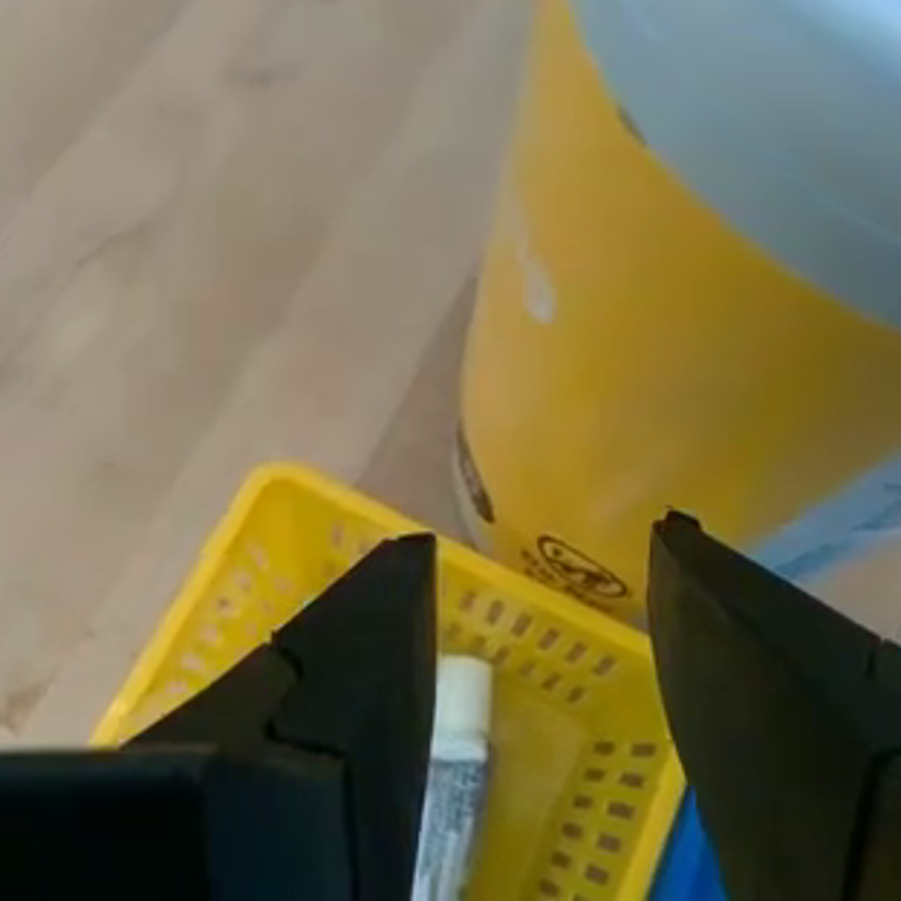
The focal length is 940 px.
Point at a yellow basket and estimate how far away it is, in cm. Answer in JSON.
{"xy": [587, 789], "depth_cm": 22.7}
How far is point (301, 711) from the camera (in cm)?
6.4
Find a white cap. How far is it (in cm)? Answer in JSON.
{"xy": [463, 674], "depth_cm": 23.4}
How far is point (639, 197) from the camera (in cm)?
10.4
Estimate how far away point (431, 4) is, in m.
0.35
